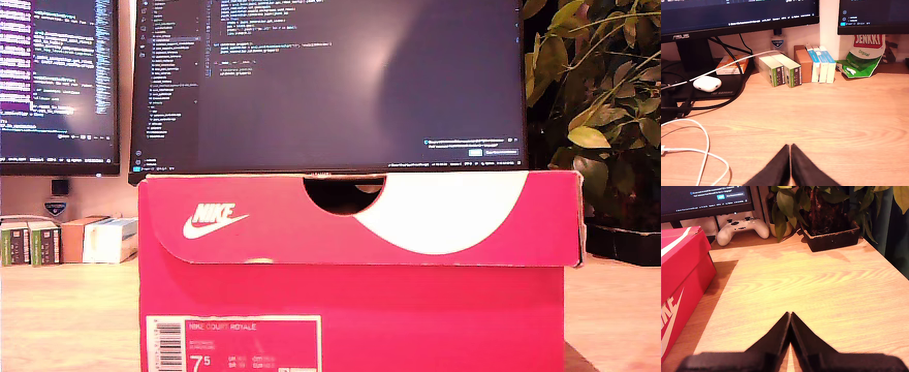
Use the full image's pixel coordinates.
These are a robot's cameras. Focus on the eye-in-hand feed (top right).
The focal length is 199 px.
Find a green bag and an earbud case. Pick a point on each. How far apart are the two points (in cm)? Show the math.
Green bag: pixel (862, 57), depth ≈ 53.7 cm
Earbud case: pixel (707, 83), depth ≈ 46.0 cm
Offset across the image ≈ 39.2 cm
Depth offset = 53.7 - 46.0 = 7.7 cm
Total distance = sqrt(offset across the image^2 + depth offset^2) = sqrt(39.2^2 + 7.7^2) = 39.9 cm
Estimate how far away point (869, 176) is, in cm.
25.5
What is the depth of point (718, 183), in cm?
26.4
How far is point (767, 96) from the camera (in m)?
0.456
